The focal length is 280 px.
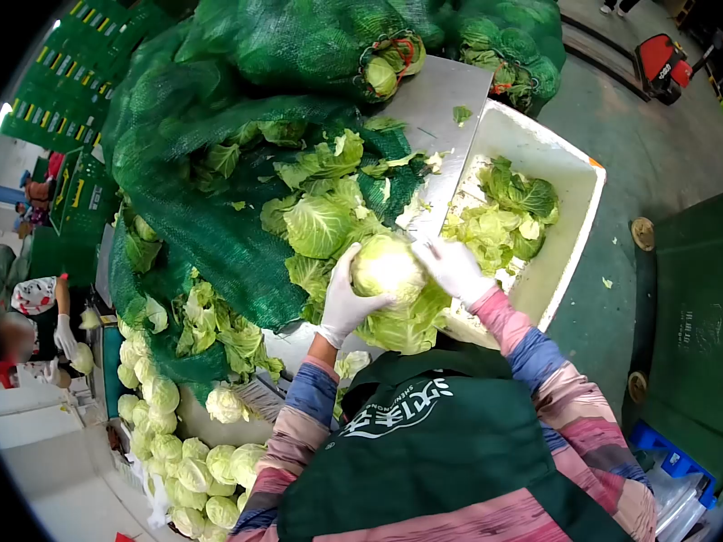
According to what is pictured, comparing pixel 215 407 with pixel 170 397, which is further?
pixel 170 397

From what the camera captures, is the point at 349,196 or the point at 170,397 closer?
the point at 349,196

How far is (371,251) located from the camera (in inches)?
18.09

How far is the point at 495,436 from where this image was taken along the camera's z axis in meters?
0.19

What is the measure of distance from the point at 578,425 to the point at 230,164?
2.782 feet

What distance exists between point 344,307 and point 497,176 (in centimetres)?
74.2

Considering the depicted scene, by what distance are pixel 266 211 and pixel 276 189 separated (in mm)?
61

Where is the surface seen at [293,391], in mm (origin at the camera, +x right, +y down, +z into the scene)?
(-100, 172, 367)

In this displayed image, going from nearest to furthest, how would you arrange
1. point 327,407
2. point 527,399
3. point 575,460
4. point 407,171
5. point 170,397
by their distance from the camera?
point 575,460 < point 527,399 < point 327,407 < point 407,171 < point 170,397

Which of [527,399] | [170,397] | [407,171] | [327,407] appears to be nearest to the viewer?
[527,399]

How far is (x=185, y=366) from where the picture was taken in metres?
0.59

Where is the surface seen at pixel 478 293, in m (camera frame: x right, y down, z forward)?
(0.170, 0.032, 0.380)

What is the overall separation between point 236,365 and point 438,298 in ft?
1.77

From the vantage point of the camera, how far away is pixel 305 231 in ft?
1.91

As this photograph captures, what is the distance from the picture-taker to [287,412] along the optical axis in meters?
0.34

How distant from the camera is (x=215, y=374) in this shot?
60.3cm

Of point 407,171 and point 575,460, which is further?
point 407,171

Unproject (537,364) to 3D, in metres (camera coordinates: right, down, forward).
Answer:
(0.232, 0.125, 0.299)

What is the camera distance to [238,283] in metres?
0.57

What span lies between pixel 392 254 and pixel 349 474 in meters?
0.33

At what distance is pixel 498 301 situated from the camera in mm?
364

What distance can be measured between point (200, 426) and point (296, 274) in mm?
670

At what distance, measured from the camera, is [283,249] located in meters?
0.60
